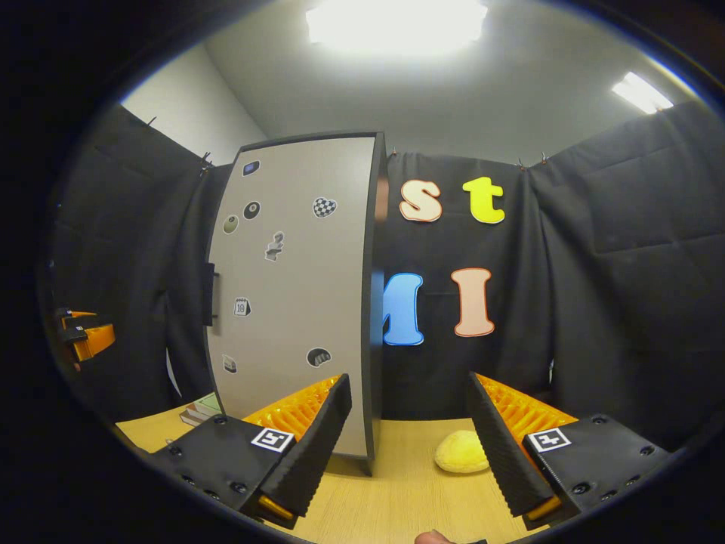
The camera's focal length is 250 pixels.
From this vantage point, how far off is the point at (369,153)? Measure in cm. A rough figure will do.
It's about 47 centimeters away.
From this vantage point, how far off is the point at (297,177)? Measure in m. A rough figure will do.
Close to 0.49 meters.
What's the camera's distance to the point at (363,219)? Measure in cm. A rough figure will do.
Depth: 45 centimeters.
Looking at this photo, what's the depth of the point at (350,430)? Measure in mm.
Depth: 417 millimeters.
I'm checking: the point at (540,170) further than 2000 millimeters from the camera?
No
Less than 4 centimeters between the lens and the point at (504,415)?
No
